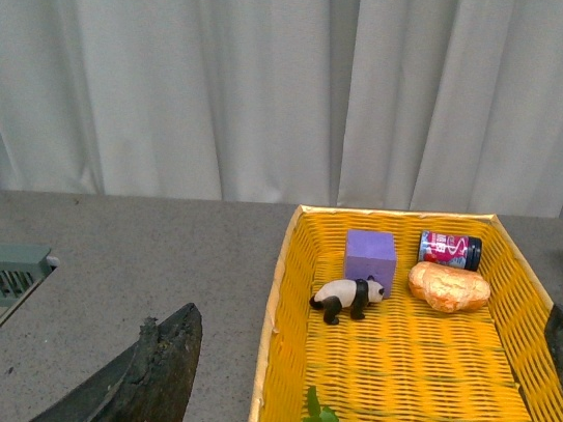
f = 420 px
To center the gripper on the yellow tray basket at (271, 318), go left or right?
Left.
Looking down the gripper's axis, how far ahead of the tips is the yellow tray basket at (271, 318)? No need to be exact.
22 cm.
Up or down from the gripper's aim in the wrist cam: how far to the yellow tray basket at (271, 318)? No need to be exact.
19 cm down.
